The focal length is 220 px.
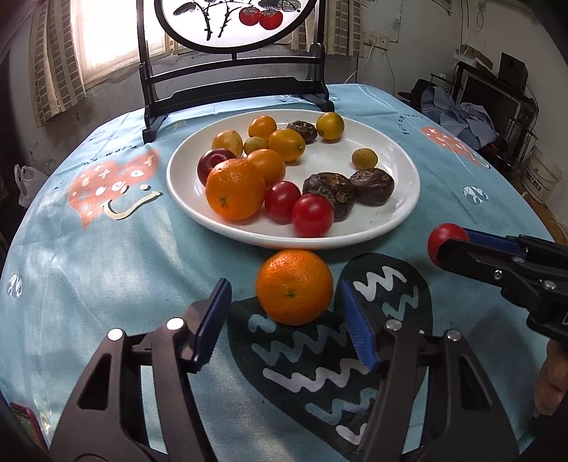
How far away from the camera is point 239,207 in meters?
0.153

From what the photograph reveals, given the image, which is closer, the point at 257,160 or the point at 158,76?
the point at 257,160

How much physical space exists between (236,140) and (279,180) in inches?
3.04

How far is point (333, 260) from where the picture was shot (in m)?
0.156

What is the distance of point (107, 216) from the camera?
0.178m

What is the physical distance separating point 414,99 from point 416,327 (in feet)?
4.032

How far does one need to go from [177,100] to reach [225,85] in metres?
0.098

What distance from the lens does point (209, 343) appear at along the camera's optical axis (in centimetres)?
7.5

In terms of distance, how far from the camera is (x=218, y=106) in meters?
0.406

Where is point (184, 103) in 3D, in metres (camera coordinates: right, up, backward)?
(-0.192, 0.234, -0.343)

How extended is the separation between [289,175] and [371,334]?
181 mm

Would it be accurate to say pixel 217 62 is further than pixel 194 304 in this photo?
Yes

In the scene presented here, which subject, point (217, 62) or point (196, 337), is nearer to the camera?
point (196, 337)

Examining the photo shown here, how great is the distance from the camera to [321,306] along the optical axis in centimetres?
11.2

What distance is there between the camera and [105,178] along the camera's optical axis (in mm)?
218

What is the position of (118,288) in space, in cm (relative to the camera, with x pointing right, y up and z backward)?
(-13.1, -4.9, -13.0)

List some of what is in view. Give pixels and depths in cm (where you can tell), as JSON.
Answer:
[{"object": "white plate", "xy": [378, 218]}, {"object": "loose orange", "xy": [294, 287], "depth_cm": 10.9}, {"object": "tablecloth", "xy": [107, 270], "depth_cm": 13.9}]

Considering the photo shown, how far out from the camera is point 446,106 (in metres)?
0.782
